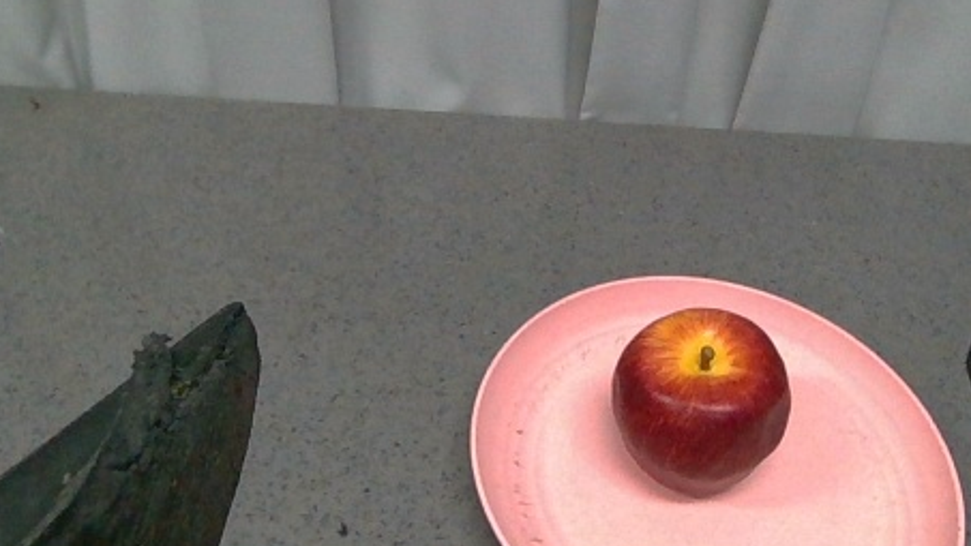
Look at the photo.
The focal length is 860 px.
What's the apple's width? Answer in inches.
3.1
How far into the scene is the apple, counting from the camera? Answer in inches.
14.6
